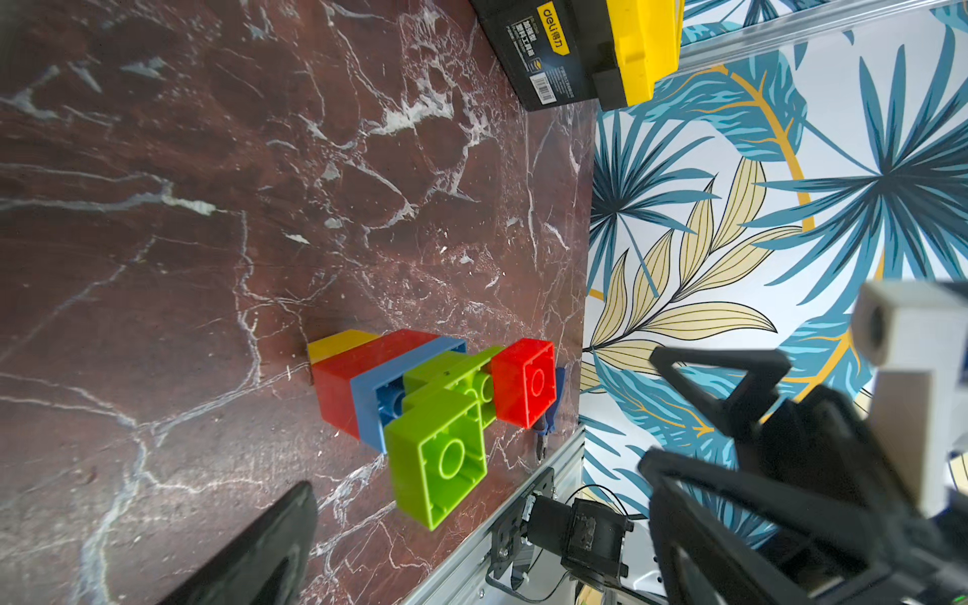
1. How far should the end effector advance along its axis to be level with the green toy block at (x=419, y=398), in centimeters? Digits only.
4.6
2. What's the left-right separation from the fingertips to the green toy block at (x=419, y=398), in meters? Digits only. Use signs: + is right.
-0.027
